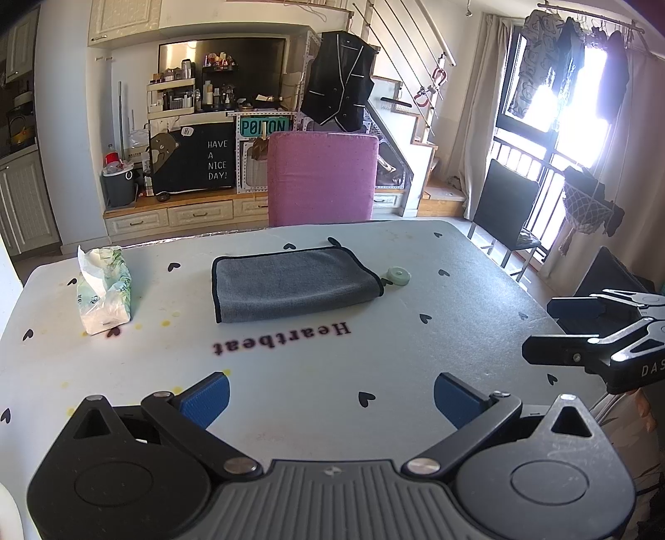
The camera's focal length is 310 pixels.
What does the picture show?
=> A gripper faces a white heart-print table holding a folded grey cloth, a tissue pack and a small pale green round object, in a living room with a pink chair, stairs and a bright window.
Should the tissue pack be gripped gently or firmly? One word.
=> Gently
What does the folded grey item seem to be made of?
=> Soft fabric
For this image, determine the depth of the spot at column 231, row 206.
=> 2121 millimetres.
